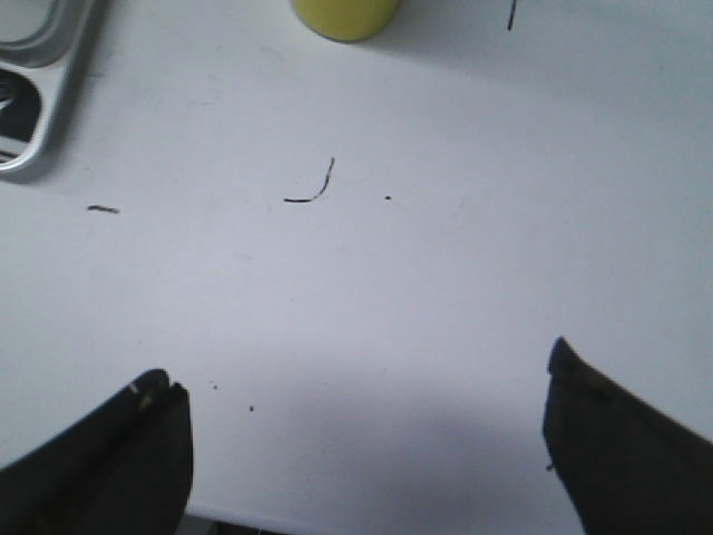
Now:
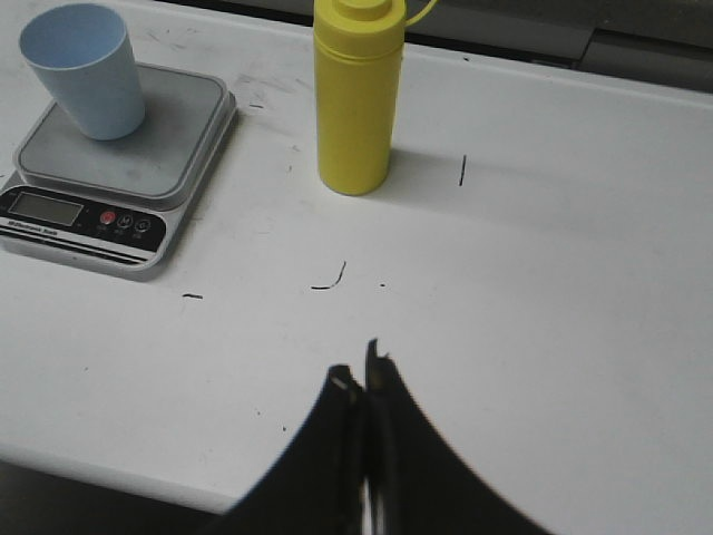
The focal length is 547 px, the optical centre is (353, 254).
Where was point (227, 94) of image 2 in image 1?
out of view
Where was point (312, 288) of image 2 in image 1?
[285, 200]
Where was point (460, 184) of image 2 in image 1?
[509, 28]
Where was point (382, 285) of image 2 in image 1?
[388, 198]
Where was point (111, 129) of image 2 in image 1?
out of view
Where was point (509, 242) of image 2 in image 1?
[571, 130]
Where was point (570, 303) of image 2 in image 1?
[644, 228]
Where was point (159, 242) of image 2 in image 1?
[34, 123]
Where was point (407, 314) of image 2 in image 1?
[420, 244]
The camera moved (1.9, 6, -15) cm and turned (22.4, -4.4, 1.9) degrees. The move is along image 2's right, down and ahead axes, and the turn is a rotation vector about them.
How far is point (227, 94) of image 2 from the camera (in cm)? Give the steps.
Same point in image 1: out of view, so can't triangulate
Depth ≈ 50.0 cm
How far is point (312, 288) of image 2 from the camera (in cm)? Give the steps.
Same point in image 1: (285, 200)
Lens distortion: small
Corrected for the turn = (285, 200) rotated by (-22.4, 4.4, -1.9) degrees = (328, 420)
Shift in y = 420 − 288 = 132 px
Pixels from centre = 420 − 254 = 166 px
Depth = (focal length × move down − pixels from centre × move ahead) ÷ shift = (547 × 6 − 166 × (-15)) ÷ 132 = (3282 − (-2490)) ÷ 132 = 5772 ÷ 132 = 43.7 cm
